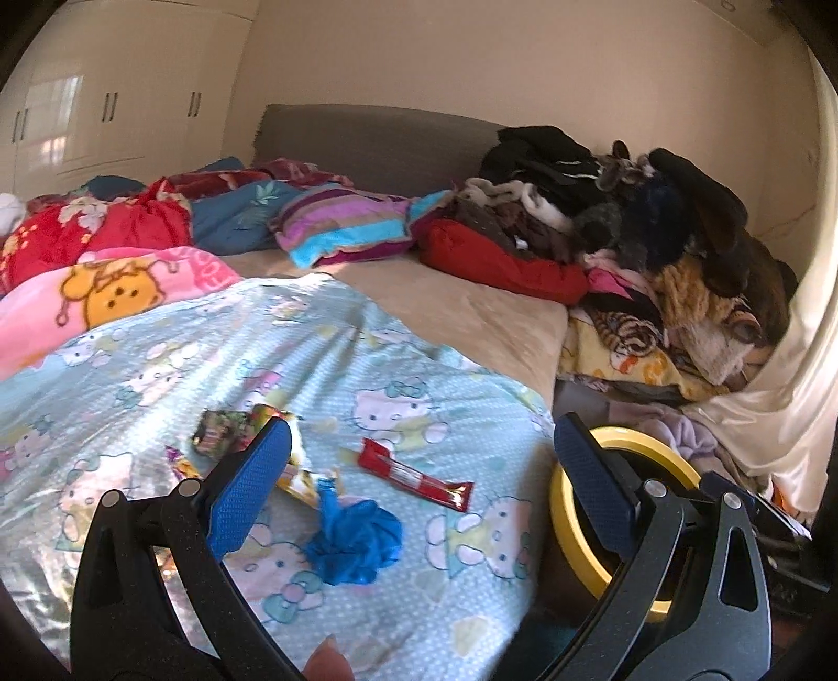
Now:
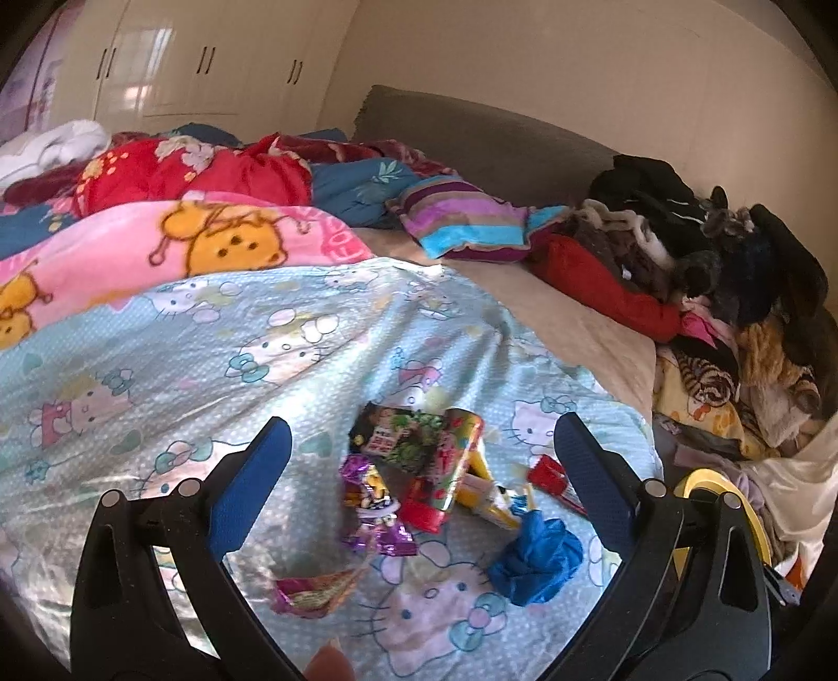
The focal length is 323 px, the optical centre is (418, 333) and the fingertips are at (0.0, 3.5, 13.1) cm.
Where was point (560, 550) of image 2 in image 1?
[367, 530]
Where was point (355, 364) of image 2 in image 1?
[207, 380]
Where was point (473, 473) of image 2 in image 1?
[289, 462]
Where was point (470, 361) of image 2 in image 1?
[315, 360]
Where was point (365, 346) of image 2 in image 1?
[217, 363]
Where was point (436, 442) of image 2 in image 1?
[240, 434]
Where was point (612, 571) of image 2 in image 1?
[468, 554]
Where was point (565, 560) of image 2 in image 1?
[373, 541]
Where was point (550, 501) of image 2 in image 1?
[382, 484]
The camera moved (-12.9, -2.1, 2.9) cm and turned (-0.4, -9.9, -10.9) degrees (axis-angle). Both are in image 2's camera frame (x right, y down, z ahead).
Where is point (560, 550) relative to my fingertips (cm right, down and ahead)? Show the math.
Same point in image 1: (367, 530)
Lens distortion: too large to triangulate
Depth: about 17.5 cm
Right of the camera: about 10.1 cm
Down from the camera: about 15.4 cm
Offset = (right, down, depth) - fingertips = (10.1, 15.4, 17.5) - (0.0, 3.5, 13.1) = (10.1, 11.9, 4.4) cm
Between the fingers? no
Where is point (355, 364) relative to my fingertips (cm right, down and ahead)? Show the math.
Same point in image 1: (207, 380)
Lens distortion: too large to triangulate
Depth: about 31.2 cm
Right of the camera = (x - centre x) * depth / focal length = (355 - 418) * 31.2 / 323 = -6.1 cm
Down from the camera = (y - centre y) * depth / focal length = (364 - 333) * 31.2 / 323 = 3.0 cm
Offset = (right, down, depth) - fingertips = (-6.1, 3.0, 31.2) - (0.0, 3.5, 13.1) = (-6.1, -0.5, 18.1) cm
Between the fingers? no
